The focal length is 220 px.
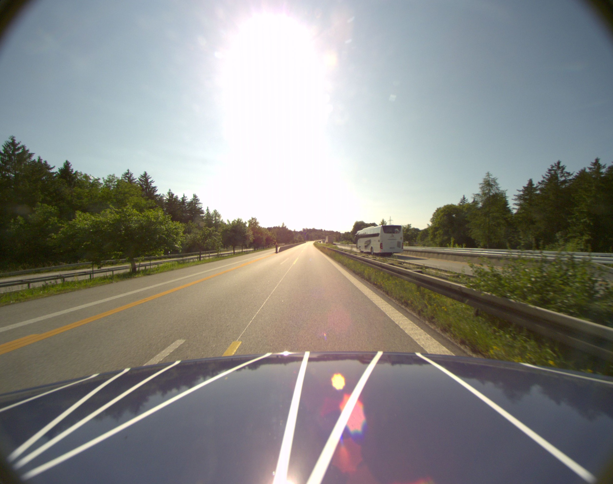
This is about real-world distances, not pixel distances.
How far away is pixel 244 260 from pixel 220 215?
56.5m

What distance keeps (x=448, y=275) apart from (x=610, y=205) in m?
45.6

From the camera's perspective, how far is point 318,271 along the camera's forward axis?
1194 cm

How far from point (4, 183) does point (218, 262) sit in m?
39.8

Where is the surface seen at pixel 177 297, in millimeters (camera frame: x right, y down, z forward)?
(-4171, 1686, 6880)

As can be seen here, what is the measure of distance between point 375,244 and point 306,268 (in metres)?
14.3

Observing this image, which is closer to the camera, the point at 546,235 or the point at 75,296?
the point at 75,296

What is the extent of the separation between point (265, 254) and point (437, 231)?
6425cm

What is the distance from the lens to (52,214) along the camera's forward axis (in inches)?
1116

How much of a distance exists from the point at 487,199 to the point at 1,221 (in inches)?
2400

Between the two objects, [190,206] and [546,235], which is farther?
[190,206]

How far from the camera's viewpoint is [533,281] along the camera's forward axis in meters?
9.48

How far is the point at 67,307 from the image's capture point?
6.04 m

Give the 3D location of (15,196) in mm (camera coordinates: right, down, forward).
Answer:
(-40557, -6666, 29926)

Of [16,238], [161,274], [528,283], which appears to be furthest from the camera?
[16,238]

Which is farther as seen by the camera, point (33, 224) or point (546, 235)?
point (546, 235)

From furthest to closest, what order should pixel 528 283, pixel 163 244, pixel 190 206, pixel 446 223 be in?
pixel 190 206 → pixel 446 223 → pixel 163 244 → pixel 528 283

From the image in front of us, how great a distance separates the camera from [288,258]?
21216 millimetres

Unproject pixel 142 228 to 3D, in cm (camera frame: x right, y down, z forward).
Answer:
(-1071, -102, 1396)

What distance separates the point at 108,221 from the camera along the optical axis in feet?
40.6

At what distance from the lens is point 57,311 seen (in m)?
5.65

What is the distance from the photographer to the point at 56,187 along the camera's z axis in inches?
1412

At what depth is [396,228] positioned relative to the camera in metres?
23.2
